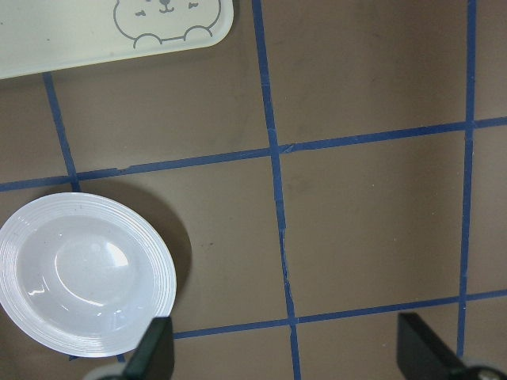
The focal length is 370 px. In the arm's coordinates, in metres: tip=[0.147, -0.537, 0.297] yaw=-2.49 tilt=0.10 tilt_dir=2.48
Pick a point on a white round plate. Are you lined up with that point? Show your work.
White round plate: at (89, 275)
Where the gripper would land: (258, 185)
Gap right in the image ~ -0.221 m
Gap up in the image ~ -0.111 m
Image right, in the arm's axes = (cos(yaw), sin(yaw)) = (cos(-2.49), sin(-2.49)) = (-0.795, -0.606)
Image up, in the arm's axes = (-sin(yaw), cos(yaw)) = (0.606, -0.795)
Move = gap right * image right + gap up * image up = -0.221 * (-0.795, -0.606) + (-0.111) * (0.606, -0.795) = (0.108, 0.222) m
Goal = tip + move = (0.147, -0.537) + (0.108, 0.222) = (0.255, -0.315) m
Distance to move = sqrt(0.108**2 + 0.222**2) = 0.247 m
Lined up (within 0.02 m)? 0.247 >= 0.02, so no
